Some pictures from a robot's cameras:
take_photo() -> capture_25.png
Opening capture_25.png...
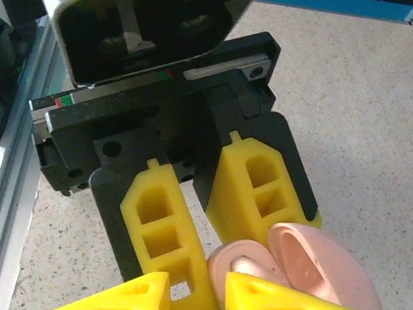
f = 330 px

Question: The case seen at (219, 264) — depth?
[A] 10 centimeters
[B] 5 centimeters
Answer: A

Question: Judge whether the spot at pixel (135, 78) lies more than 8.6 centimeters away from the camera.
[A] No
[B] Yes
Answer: B

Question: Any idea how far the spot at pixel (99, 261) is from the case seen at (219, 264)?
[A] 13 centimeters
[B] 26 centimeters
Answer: B

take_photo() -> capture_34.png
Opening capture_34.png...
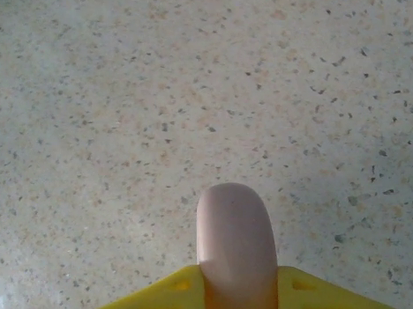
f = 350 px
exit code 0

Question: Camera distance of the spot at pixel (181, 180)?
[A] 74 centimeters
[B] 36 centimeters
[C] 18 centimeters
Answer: C

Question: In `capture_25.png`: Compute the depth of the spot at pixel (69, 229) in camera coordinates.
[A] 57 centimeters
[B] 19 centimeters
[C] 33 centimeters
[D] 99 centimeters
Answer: C

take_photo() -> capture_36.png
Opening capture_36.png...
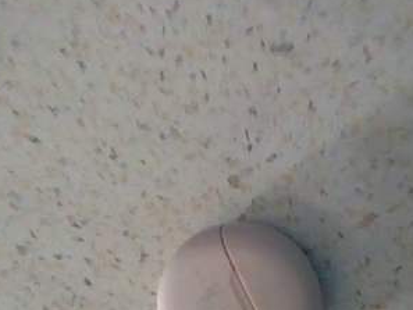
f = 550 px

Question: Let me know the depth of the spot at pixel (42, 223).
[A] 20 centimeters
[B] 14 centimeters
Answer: A

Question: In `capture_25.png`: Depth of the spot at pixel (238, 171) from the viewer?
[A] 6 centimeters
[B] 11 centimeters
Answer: B

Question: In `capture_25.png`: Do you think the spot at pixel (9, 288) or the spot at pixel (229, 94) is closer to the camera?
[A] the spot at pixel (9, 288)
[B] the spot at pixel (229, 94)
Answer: B

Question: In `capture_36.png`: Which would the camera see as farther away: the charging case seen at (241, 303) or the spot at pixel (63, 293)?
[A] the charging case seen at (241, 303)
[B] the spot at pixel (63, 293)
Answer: B

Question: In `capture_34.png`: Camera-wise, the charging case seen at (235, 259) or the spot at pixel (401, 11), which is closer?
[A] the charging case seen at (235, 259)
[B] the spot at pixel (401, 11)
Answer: A

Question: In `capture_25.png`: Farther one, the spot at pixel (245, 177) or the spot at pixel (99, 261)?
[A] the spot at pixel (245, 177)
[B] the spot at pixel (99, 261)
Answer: B

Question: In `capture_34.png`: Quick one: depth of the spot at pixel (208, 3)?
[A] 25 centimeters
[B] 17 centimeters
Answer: B

